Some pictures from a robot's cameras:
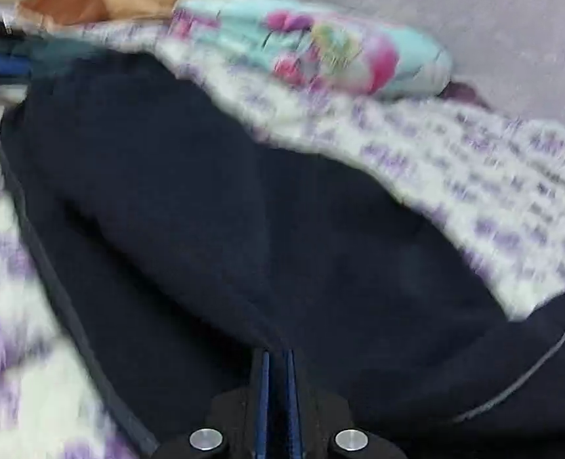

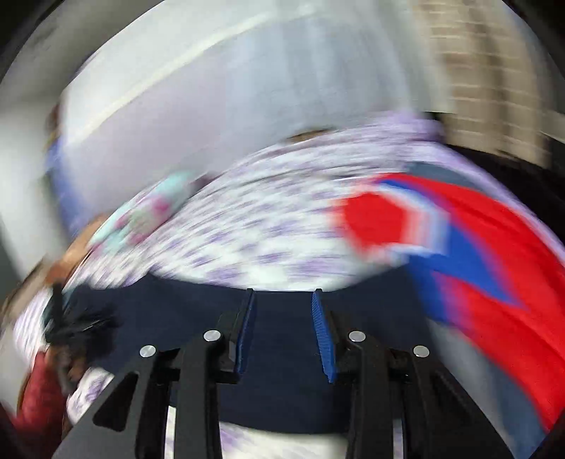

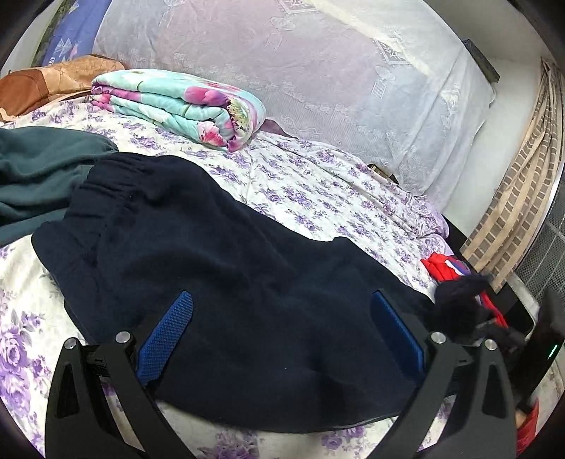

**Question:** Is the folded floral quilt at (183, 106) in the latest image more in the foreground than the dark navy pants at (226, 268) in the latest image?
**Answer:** no

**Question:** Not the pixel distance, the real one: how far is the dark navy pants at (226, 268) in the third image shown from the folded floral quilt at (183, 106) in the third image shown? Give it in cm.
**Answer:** 40.2 cm

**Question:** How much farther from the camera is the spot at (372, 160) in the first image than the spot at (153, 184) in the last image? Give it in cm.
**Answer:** 31.6 cm

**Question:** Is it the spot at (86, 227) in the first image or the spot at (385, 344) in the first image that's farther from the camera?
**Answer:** the spot at (86, 227) in the first image

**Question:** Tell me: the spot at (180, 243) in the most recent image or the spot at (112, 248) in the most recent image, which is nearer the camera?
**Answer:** the spot at (112, 248) in the most recent image

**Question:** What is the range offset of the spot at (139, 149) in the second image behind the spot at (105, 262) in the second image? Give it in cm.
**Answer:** 25.0 cm

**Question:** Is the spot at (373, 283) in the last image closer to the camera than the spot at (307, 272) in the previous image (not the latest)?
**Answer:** yes

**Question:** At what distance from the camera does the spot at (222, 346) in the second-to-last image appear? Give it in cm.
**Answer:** 7.3 cm

